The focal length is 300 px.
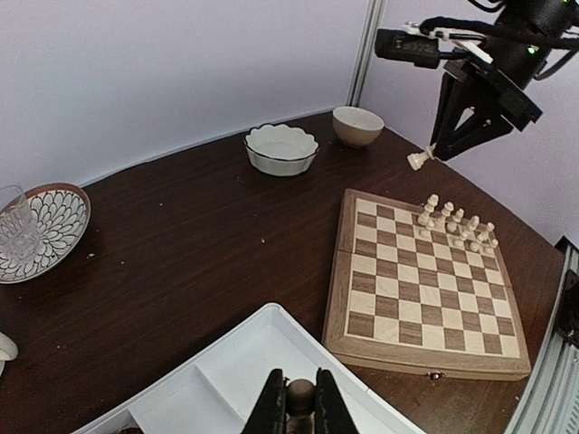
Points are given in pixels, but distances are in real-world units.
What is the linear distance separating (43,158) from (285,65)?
547mm

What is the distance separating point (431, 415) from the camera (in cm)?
27.2

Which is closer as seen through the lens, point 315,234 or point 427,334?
point 427,334

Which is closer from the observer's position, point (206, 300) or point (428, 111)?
point (206, 300)

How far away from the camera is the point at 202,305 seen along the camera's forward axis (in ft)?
1.12

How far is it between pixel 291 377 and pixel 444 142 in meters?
0.28

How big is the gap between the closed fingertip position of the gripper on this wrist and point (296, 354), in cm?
23.2

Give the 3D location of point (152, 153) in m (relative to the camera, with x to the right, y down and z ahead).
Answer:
(-0.293, -0.147, 0.552)

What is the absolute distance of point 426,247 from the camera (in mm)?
425

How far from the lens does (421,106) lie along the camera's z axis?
73.3 centimetres

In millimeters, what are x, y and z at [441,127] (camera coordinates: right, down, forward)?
(132, -90, 249)

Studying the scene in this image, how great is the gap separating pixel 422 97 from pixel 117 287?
802 millimetres

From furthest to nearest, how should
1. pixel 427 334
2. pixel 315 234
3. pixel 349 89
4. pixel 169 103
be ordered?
1. pixel 349 89
2. pixel 169 103
3. pixel 315 234
4. pixel 427 334

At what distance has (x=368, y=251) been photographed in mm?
403

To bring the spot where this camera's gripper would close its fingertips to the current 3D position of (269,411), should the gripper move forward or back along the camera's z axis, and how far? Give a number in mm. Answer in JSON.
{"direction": "back", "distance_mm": 26}

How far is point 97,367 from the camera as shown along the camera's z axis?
259 mm

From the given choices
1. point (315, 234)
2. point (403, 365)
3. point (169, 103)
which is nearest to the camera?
point (403, 365)

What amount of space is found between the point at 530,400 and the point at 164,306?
0.49 metres

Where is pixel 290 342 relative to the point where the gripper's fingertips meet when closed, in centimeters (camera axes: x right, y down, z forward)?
(-0.9, 7.4, 22.5)

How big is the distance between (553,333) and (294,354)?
0.43 meters

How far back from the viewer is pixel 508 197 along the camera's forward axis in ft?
2.08

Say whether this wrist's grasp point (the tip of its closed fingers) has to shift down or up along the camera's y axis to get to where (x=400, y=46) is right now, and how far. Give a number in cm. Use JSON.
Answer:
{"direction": "up", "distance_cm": 19.3}

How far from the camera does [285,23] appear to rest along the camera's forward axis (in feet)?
1.86

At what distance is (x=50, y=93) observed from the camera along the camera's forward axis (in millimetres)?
345

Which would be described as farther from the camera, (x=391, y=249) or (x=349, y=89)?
(x=349, y=89)

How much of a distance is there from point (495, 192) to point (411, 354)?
56.5cm

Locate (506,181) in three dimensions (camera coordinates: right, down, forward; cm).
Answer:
(51.1, -11.1, 62.4)
